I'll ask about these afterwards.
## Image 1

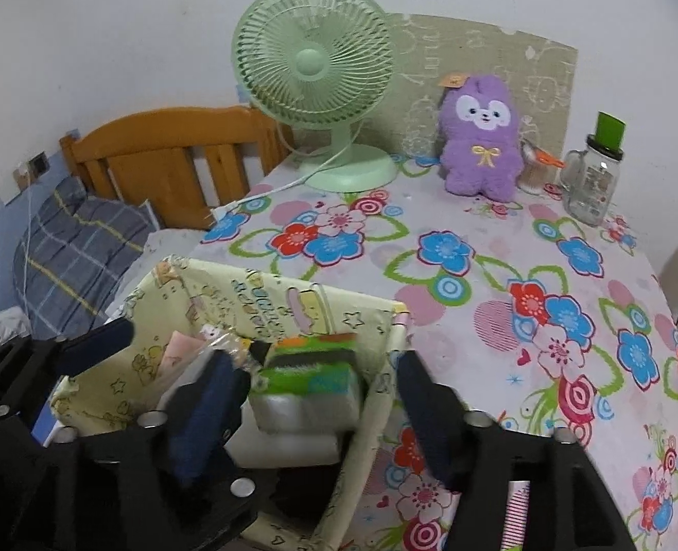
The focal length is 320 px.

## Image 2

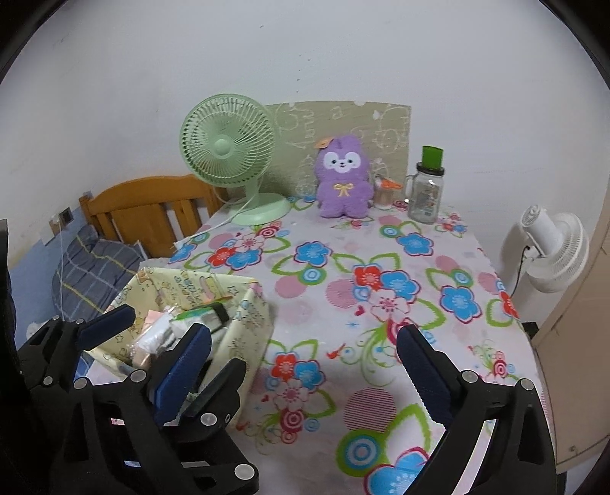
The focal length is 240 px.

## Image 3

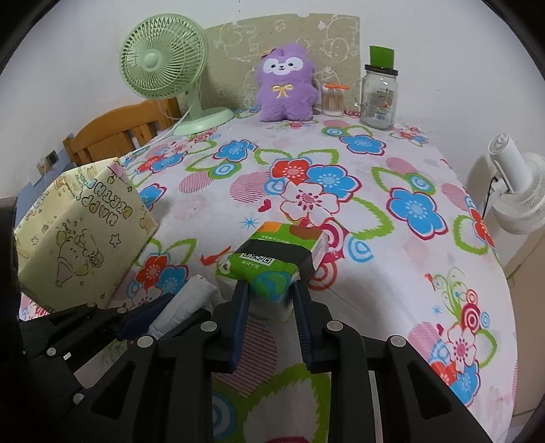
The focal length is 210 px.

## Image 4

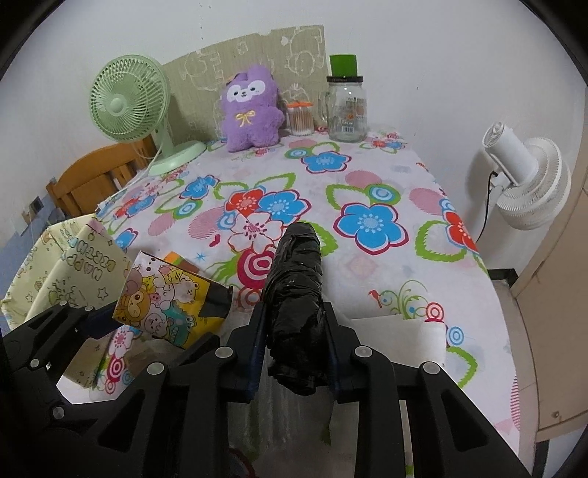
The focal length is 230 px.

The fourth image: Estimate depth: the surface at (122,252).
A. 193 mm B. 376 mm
A
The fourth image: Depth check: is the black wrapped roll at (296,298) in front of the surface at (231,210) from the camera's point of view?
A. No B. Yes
B
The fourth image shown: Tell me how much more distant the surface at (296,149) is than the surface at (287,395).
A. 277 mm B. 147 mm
A
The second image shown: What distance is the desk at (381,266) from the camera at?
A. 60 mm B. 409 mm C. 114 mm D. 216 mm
B
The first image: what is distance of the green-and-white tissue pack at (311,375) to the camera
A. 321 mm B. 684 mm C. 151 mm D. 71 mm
C
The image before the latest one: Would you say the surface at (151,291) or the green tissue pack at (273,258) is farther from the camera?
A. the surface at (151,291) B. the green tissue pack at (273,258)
A
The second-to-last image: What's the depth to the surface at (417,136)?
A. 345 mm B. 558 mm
A
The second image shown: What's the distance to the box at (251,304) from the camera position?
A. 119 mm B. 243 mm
B
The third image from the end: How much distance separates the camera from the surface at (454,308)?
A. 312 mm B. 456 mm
A
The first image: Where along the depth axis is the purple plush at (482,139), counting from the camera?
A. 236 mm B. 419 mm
B
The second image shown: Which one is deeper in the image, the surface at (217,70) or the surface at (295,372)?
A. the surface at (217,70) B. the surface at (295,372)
A
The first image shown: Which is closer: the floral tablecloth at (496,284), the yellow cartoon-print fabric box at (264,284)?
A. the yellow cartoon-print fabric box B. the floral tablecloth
A
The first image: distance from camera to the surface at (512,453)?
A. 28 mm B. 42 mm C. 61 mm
C
